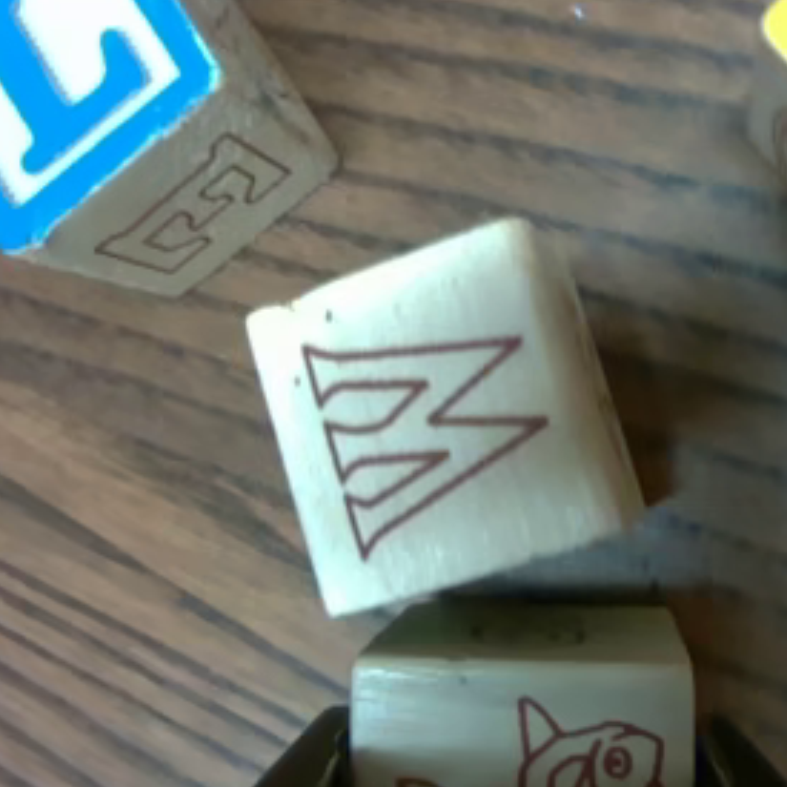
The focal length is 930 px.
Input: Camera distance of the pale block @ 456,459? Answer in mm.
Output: Its depth is about 83 millimetres.
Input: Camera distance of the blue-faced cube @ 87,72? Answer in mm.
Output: Its depth is about 91 millimetres.
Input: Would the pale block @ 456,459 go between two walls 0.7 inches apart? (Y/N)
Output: N
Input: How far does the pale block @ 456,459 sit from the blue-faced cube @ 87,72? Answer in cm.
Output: Best guess: 5.4 centimetres.
